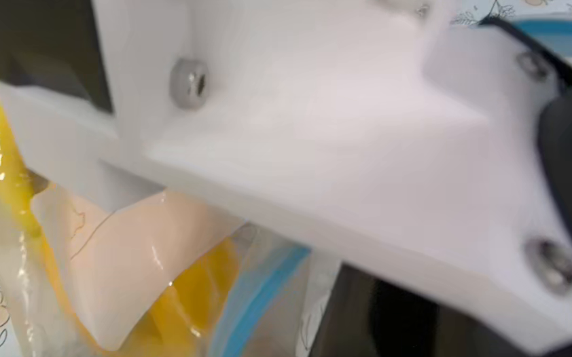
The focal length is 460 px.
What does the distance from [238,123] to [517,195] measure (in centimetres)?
4.0

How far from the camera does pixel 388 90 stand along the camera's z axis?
7.1 cm

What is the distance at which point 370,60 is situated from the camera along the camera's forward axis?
0.071 metres

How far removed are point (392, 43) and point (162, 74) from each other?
1.39 inches

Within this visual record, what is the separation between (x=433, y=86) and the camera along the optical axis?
7.3 centimetres

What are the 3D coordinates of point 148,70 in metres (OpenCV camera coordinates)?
(-0.018, -0.013, 0.058)

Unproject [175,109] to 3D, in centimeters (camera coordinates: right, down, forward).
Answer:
(-1.6, -0.9, 6.4)

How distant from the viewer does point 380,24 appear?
72mm

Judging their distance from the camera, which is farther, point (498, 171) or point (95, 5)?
point (498, 171)

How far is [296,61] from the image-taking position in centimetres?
7.0

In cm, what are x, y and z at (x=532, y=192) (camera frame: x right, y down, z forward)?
(3.4, 0.2, 7.2)

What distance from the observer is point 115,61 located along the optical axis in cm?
5.5

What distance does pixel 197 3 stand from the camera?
0.064 meters

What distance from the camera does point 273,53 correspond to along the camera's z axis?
0.227 ft

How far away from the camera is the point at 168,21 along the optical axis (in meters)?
0.059

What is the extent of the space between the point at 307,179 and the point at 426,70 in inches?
1.04
